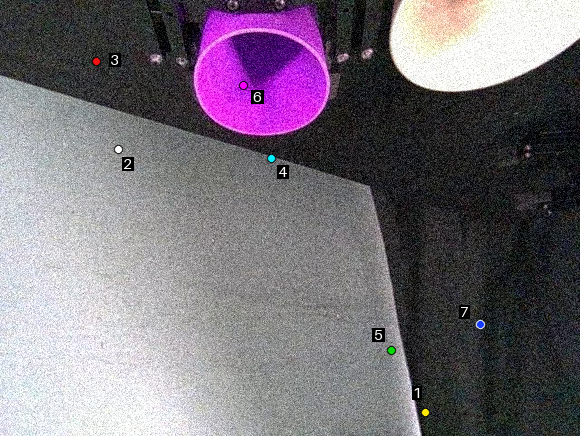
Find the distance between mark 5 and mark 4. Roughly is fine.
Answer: Approximately 23 inches
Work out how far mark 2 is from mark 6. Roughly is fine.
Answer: Approximately 25 inches
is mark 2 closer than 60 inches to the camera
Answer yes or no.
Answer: Yes
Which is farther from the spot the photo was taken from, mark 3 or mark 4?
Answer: Mark 4
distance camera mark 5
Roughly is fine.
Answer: Approximately 36 inches
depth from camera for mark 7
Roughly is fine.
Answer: Approximately 32 inches
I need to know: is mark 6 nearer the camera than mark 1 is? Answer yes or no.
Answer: Yes
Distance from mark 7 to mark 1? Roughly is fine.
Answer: Approximately 9 inches
